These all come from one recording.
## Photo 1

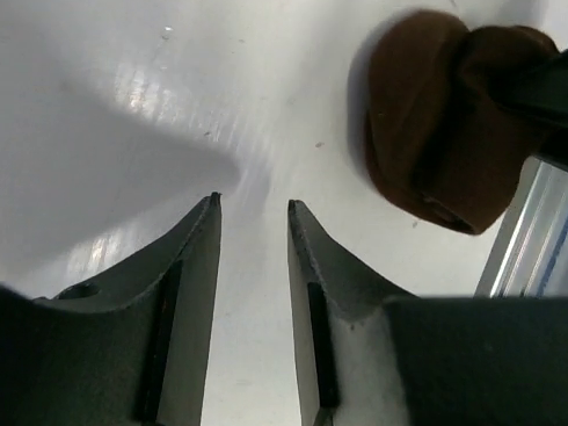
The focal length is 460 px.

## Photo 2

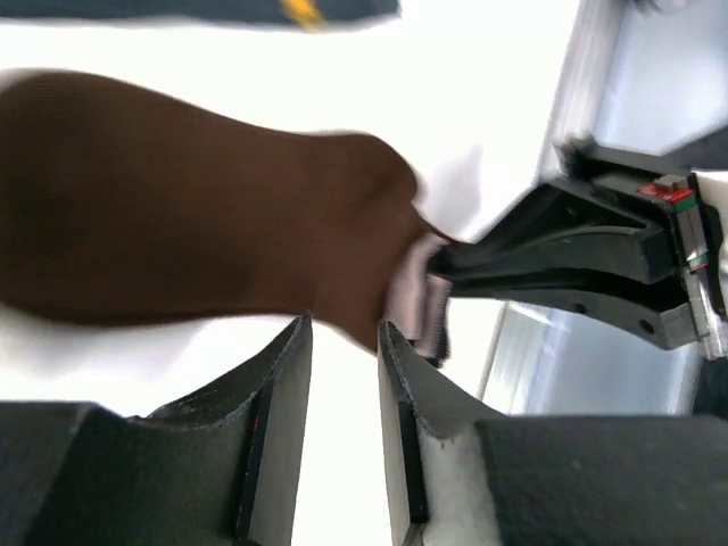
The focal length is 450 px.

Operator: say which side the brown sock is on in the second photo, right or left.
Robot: Left
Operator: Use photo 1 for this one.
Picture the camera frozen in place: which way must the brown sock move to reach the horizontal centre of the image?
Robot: Left
